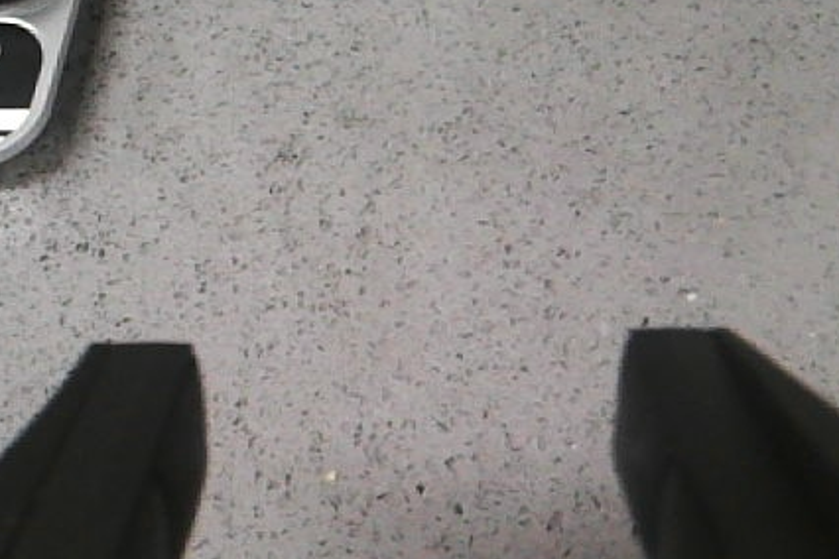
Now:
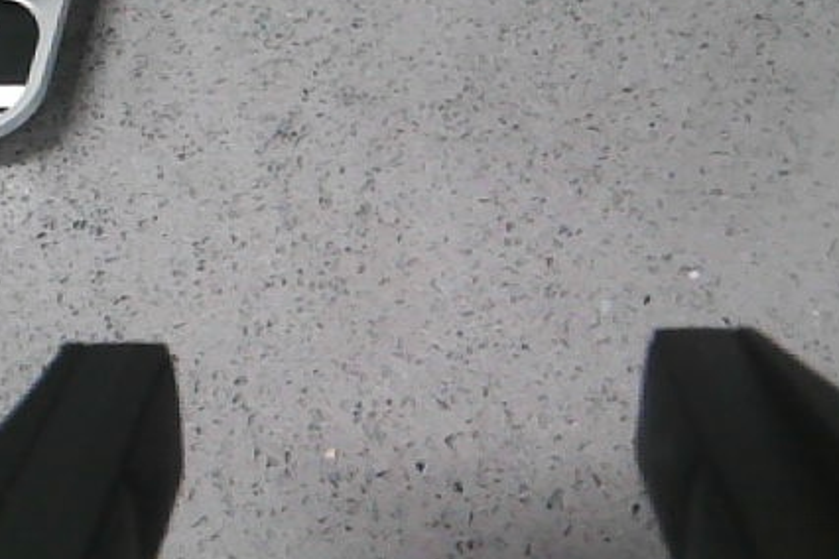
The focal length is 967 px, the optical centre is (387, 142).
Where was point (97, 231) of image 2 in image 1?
[99, 253]
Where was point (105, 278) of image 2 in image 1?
[107, 300]
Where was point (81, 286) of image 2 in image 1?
[84, 308]
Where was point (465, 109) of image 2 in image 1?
[464, 131]
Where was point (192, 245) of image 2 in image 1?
[193, 267]
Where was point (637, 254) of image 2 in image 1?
[635, 277]
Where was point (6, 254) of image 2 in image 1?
[9, 277]
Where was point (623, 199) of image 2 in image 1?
[620, 222]
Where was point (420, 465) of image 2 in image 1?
[420, 487]
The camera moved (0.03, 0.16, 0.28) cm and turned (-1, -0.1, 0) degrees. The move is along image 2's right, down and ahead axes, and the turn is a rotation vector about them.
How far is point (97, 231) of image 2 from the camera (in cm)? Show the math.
Match in image 1: (99, 253)
Lens distortion: small
Corrected for the turn = (99, 253) rotated by (1, 0.1, 0) degrees = (101, 236)
Disparity in y = 236 - 231 = 5 px, too small to triangulate
Estimated depth ≈ 27.6 cm
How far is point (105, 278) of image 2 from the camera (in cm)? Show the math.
Match in image 1: (107, 300)
Lens distortion: small
Corrected for the turn = (107, 300) rotated by (1, 0.1, 0) degrees = (110, 283)
Disparity in x = 110 - 105 = 5 px, too small to triangulate
Estimated depth ≈ 26.8 cm
